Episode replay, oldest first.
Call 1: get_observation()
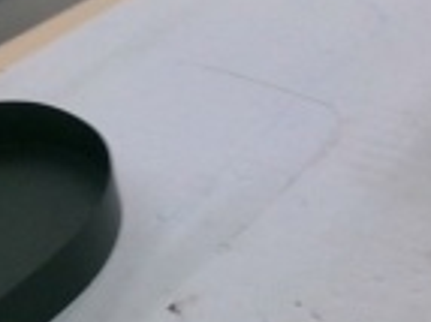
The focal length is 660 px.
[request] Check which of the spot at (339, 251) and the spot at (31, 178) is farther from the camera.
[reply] spot at (31, 178)
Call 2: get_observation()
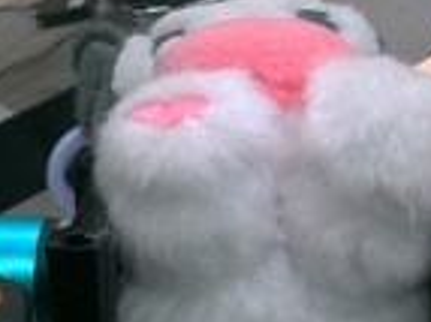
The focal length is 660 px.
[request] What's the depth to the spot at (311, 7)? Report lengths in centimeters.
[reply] 11.2
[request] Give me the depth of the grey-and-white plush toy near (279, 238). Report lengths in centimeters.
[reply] 7.4
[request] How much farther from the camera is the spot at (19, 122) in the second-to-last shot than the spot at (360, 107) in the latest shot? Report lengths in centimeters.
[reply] 29.3
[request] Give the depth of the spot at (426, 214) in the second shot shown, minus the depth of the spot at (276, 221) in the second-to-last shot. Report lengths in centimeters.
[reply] -24.1
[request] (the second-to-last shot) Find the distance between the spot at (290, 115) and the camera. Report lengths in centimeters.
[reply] 38.3
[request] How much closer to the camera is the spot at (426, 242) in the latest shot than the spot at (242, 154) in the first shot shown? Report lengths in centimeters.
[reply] 28.3
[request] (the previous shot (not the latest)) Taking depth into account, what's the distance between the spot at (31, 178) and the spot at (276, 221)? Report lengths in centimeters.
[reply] 13.8
